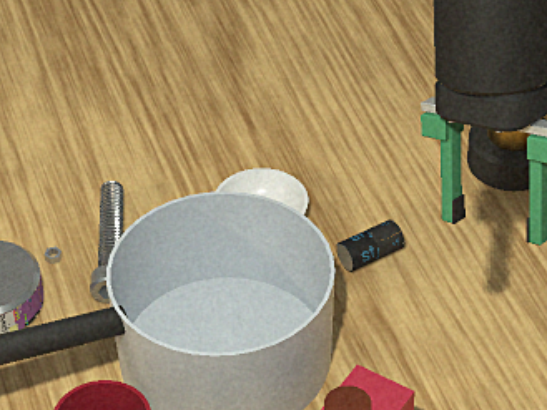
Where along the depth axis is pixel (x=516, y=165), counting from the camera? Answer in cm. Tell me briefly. Looks like 148 cm.
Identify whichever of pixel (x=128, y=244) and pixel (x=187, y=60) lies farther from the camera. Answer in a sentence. Pixel (x=187, y=60) is farther.
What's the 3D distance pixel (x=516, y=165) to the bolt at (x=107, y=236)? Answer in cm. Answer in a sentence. I'd say 35 cm.
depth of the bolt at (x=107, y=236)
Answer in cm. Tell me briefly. Depth: 144 cm.
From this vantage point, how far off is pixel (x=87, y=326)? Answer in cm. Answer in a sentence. The depth is 127 cm.
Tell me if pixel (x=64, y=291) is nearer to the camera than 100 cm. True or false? False.
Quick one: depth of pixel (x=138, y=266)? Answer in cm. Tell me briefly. Around 137 cm.
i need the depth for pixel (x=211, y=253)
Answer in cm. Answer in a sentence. I'd estimate 141 cm.
